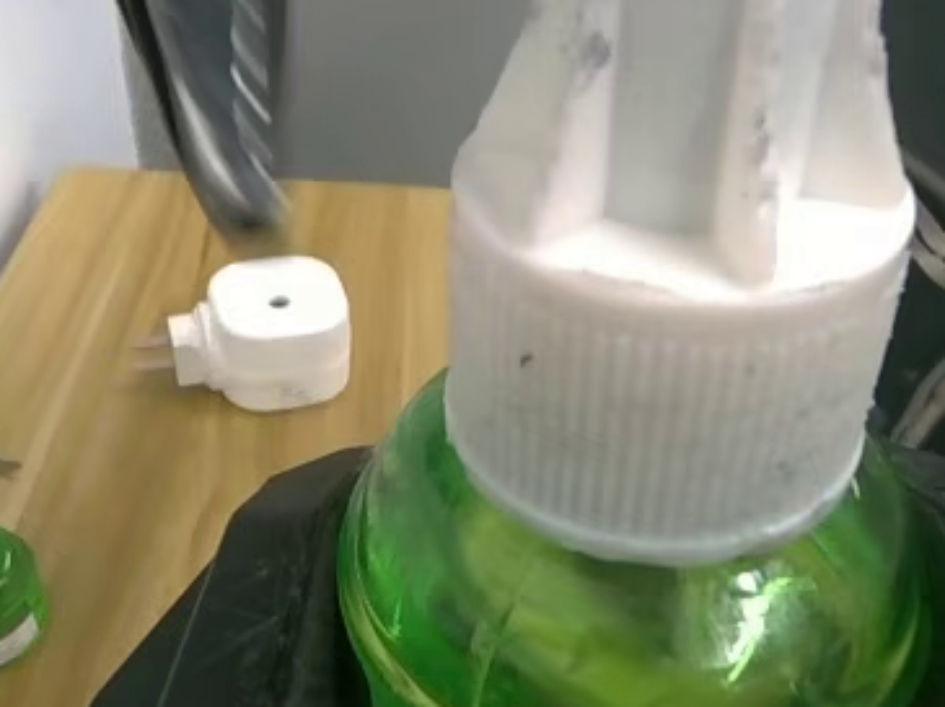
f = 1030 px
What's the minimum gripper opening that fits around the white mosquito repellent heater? 6.7 cm
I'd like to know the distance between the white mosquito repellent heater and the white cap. 33.2 cm
